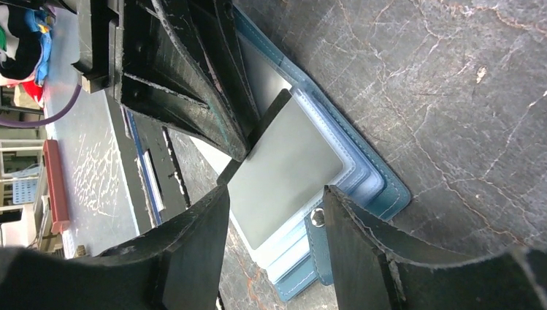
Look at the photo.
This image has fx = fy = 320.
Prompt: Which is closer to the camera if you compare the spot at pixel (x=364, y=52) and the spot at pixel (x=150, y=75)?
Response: the spot at pixel (x=364, y=52)

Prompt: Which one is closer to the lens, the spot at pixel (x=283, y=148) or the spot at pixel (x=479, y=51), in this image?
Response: the spot at pixel (x=479, y=51)

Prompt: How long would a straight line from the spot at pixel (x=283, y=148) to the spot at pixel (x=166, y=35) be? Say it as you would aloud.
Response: eight centimetres

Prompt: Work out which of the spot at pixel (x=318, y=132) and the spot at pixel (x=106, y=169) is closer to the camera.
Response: the spot at pixel (x=318, y=132)

